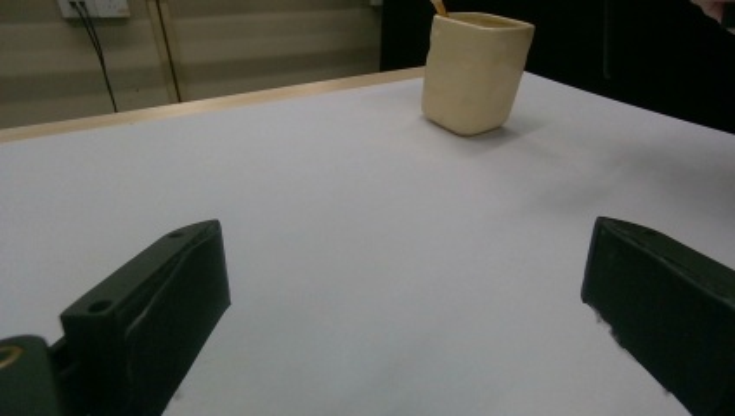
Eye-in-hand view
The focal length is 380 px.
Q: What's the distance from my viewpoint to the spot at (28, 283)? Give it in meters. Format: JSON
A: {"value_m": 0.208}
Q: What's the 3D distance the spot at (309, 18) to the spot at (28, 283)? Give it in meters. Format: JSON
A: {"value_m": 1.643}
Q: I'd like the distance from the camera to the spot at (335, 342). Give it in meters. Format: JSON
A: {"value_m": 0.193}
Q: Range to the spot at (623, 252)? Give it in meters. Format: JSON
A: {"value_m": 0.075}
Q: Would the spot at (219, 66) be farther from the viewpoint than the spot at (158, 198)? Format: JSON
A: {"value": true}
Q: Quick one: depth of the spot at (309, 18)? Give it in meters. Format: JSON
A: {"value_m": 1.607}
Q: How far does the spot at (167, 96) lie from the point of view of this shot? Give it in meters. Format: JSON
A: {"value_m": 1.396}
